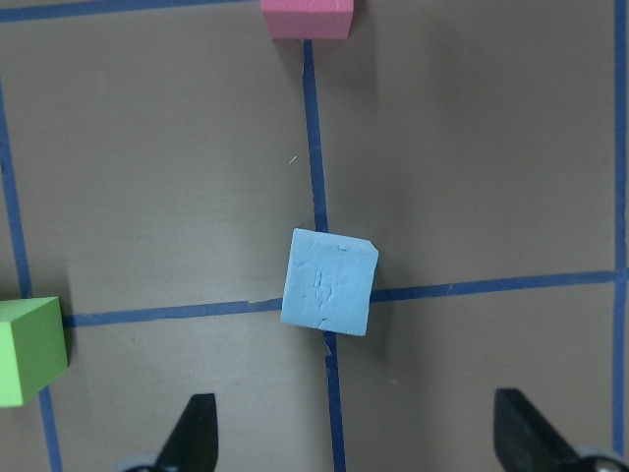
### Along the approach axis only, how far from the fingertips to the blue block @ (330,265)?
About 14.4 cm.

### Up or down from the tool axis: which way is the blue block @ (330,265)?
Up.

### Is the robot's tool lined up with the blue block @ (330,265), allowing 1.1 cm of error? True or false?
False.

